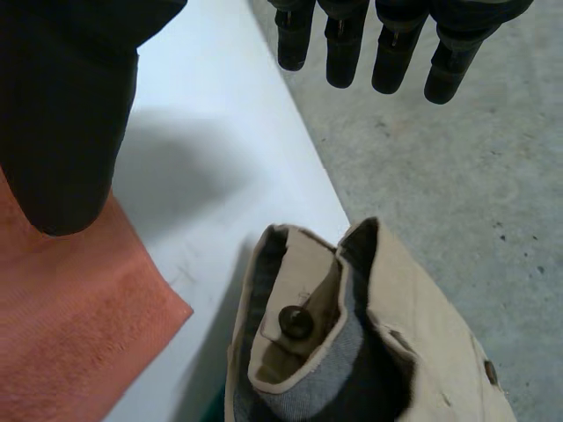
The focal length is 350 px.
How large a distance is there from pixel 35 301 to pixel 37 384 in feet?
0.102

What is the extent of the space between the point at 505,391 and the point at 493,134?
45.9 cm

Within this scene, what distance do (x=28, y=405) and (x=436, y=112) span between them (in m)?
0.525

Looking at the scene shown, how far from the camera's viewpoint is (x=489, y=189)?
502mm

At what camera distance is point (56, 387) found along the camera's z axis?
0.443ft

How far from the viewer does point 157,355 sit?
0.179 meters

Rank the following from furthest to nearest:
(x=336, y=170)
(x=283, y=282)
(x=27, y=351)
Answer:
(x=336, y=170) > (x=283, y=282) > (x=27, y=351)

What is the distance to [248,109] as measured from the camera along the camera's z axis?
0.382 meters

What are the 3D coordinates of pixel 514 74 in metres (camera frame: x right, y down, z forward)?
(0.305, -0.173, 0.444)

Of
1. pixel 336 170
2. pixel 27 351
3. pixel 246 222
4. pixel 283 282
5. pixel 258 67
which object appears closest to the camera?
pixel 27 351

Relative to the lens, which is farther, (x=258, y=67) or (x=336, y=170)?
(x=336, y=170)

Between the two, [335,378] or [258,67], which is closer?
[335,378]

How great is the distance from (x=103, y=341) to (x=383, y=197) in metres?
0.479

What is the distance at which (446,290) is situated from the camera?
1.895ft

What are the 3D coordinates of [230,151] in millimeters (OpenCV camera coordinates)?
(-44, -51, 314)

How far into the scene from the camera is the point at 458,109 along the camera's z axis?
0.479 m

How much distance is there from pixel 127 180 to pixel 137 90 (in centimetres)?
7.3

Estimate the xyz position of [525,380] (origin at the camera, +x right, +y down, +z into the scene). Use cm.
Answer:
(42.3, 29.5, 58.8)

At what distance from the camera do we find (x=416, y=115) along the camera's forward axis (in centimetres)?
50.0

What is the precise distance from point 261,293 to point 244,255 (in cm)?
7.3

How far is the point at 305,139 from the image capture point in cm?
53.6

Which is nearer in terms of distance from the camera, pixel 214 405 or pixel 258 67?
pixel 214 405

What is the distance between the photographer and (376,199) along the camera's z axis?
1.848 feet
